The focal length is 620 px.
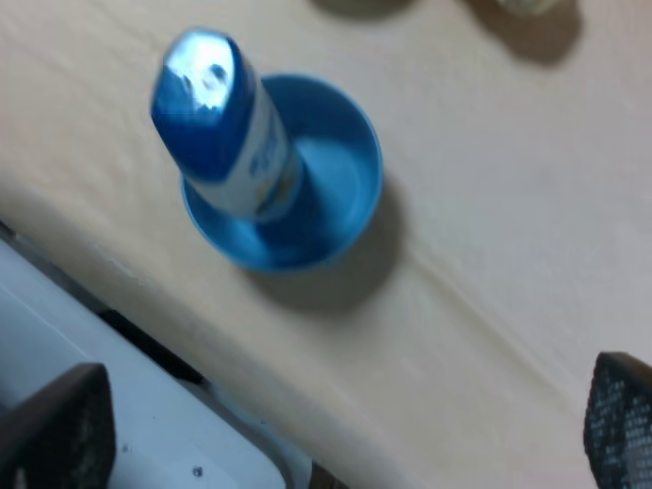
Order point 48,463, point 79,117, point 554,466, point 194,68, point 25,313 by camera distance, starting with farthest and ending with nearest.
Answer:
point 25,313, point 79,117, point 554,466, point 194,68, point 48,463

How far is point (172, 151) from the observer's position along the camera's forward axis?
0.248 meters

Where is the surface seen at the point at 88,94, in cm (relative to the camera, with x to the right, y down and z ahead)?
(-16.0, -10.1, 41.8)

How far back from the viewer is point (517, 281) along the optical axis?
38.2 centimetres

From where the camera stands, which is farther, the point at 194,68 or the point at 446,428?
the point at 446,428

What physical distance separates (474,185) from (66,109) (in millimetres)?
273

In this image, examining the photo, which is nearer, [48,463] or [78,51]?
[48,463]

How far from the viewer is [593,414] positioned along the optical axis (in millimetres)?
112

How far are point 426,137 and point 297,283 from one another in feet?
0.408

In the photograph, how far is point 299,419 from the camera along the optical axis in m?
0.388

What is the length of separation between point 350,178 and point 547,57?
14.6cm

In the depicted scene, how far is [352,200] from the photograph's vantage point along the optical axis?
39.0 cm

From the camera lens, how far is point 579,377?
374mm

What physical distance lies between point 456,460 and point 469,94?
8.94 inches

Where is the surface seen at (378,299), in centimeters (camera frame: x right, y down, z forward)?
(3.2, 3.4, 38.9)

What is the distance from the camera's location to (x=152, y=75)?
0.416 meters

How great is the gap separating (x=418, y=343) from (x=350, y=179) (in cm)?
11.1

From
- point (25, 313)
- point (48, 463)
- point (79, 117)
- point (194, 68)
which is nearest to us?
point (48, 463)

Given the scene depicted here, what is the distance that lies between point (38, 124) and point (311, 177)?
18.8 centimetres

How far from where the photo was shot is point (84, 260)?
1.347ft

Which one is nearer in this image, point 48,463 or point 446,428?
point 48,463

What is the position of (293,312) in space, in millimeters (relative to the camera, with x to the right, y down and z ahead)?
(-22, 42, 392)

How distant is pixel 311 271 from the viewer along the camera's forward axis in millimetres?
394
